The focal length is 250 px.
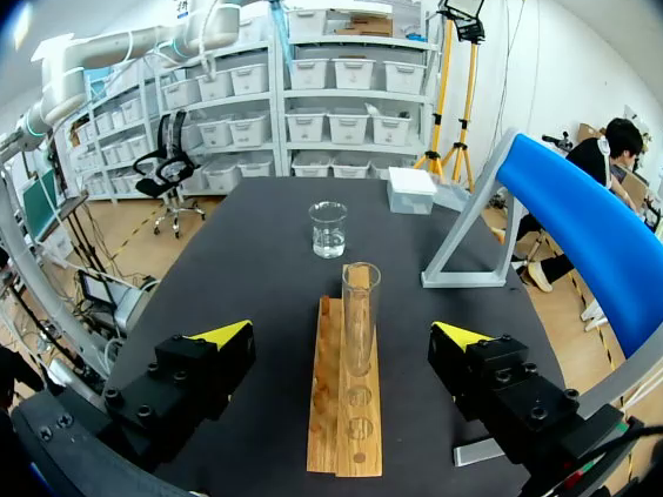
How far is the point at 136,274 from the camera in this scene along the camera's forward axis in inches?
56.62

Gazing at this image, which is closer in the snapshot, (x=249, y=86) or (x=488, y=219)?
(x=249, y=86)

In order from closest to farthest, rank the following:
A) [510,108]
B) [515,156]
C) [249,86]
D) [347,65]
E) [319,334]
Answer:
[515,156]
[319,334]
[347,65]
[249,86]
[510,108]

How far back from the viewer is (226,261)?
0.441 m

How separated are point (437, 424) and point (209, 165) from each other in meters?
2.427

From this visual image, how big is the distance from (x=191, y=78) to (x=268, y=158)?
132.2 cm

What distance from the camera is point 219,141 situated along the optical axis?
1.783 meters

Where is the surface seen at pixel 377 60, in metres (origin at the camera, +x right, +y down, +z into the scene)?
(0.375, -1.590, 1.635)

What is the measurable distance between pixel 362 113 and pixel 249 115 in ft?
3.051

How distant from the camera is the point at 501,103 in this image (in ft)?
5.282

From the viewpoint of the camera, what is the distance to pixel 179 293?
1.233ft

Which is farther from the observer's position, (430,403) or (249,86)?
(249,86)

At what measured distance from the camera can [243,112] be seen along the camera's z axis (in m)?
1.902

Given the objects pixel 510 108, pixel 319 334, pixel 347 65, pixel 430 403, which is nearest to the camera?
pixel 430 403

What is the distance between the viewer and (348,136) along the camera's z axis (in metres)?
1.680

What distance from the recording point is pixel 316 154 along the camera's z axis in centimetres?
209.0

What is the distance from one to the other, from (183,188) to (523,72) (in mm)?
3636

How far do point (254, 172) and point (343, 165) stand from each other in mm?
769

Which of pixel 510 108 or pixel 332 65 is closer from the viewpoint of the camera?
pixel 332 65

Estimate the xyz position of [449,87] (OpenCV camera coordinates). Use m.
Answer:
(1.046, -1.438, 1.694)

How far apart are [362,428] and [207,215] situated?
7.179 ft

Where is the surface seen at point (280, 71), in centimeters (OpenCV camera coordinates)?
(-38.2, -125.4, 141.2)

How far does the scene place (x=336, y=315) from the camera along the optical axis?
0.331 m
